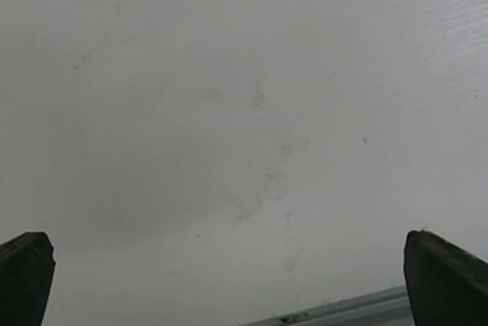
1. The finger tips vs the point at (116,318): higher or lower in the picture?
In the picture, the finger tips appear higher than the point at (116,318).
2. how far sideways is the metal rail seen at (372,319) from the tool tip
Laterally, the metal rail seen at (372,319) lies away from the gripper tips by 9.2cm to the right.
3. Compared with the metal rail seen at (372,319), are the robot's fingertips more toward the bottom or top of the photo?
The robot's fingertips are closer to the top edge than the metal rail seen at (372,319).
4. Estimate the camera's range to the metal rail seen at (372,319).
In this image, the depth of the metal rail seen at (372,319) is roughly 40.7cm.
